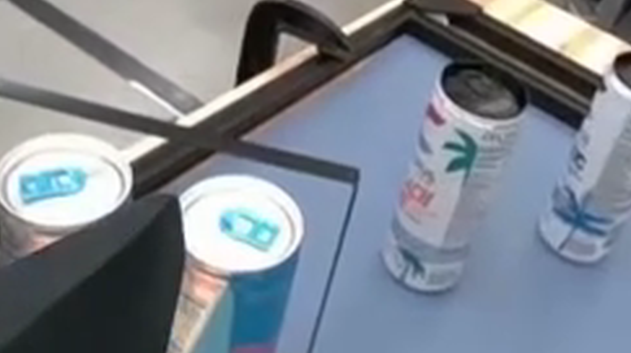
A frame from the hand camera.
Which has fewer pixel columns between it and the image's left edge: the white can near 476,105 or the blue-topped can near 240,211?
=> The blue-topped can
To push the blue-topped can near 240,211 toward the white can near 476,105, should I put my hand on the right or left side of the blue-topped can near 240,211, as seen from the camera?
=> Left
